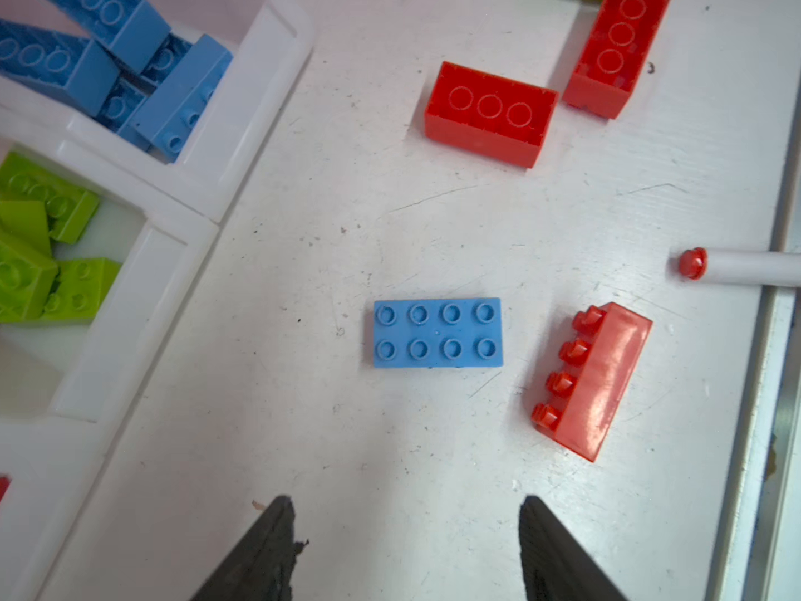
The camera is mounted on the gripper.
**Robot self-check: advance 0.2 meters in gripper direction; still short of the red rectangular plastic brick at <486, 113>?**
no

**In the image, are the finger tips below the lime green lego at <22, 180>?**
yes

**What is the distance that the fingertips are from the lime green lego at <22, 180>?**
29.9 centimeters

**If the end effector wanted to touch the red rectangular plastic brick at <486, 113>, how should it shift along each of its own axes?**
4.5 centimeters to the right / 8.5 centimeters up / 15.8 centimeters forward

